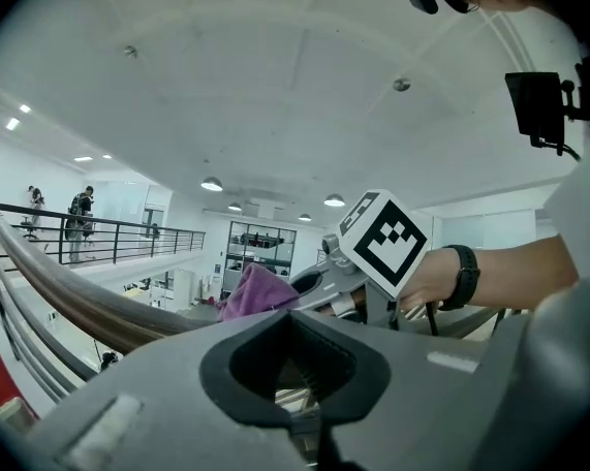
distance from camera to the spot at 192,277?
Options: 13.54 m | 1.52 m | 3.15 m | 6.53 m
6.53 m
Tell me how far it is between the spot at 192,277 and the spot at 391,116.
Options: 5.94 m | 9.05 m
9.05 m
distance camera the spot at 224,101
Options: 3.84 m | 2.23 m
2.23 m
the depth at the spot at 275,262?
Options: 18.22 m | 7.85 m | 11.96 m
7.85 m
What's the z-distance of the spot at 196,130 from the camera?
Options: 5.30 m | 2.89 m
2.89 m
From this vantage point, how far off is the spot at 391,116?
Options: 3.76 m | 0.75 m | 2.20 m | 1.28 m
2.20 m
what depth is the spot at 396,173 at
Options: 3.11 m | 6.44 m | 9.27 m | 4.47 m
3.11 m
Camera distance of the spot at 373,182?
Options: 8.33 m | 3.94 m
3.94 m
